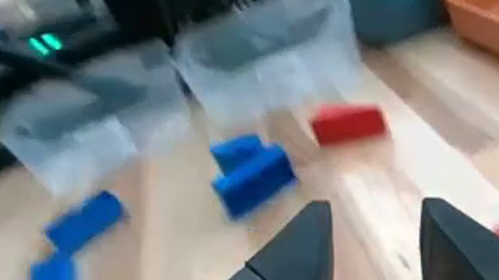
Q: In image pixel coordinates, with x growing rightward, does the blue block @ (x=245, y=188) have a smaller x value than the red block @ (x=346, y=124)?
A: yes
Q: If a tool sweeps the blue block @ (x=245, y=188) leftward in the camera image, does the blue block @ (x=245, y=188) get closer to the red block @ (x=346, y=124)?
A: no
